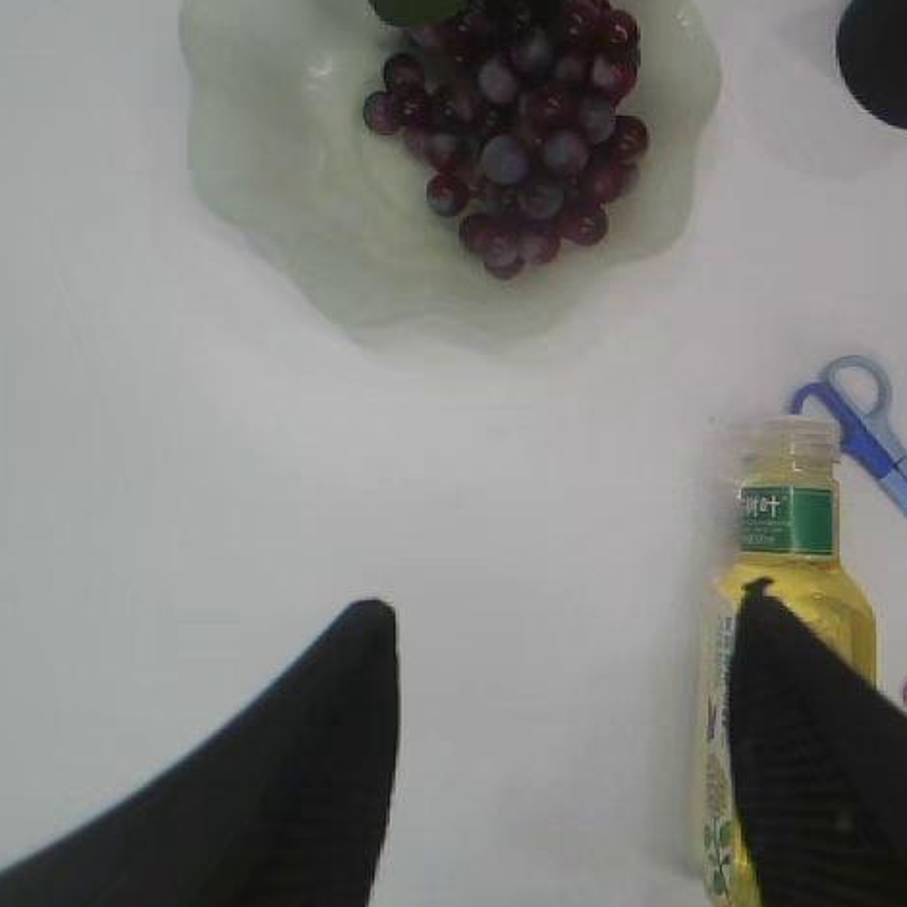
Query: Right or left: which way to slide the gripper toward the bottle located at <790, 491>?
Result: right
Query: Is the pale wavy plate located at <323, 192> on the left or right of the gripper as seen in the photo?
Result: left
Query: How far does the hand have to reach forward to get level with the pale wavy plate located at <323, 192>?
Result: 33.2 cm
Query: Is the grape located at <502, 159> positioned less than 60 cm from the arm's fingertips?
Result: yes
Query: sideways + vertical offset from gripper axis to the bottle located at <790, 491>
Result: 9.6 cm right, then 9.8 cm down
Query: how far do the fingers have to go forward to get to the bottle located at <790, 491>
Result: 25.7 cm
